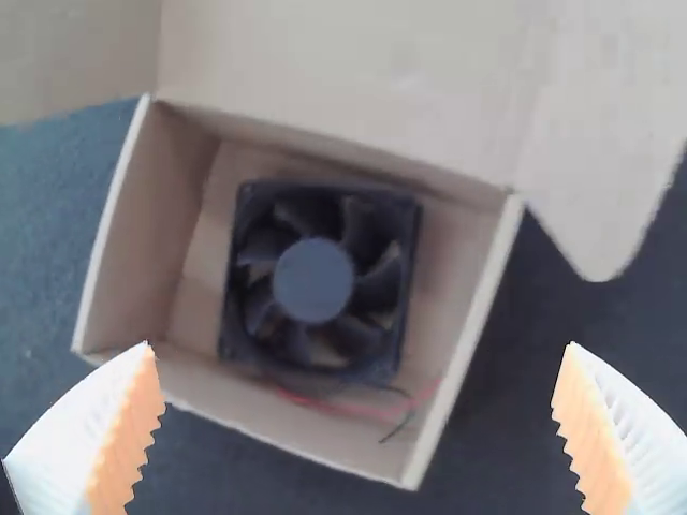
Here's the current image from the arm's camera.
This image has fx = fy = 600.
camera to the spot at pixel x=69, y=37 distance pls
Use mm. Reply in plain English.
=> The spot at pixel x=69, y=37 appears at a camera distance of 174mm.
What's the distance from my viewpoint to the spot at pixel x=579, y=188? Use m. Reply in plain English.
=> The range from the camera to the spot at pixel x=579, y=188 is 0.172m.
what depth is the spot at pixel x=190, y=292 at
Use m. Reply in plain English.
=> The z-distance from the camera to the spot at pixel x=190, y=292 is 0.334m.
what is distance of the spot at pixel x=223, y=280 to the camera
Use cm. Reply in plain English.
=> The camera is separated from the spot at pixel x=223, y=280 by 33.1cm.
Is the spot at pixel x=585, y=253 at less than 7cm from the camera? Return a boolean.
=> False
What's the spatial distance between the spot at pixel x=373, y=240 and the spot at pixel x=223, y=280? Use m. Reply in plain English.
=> Measured in 3D, the distance from the spot at pixel x=373, y=240 to the spot at pixel x=223, y=280 is 0.090m.
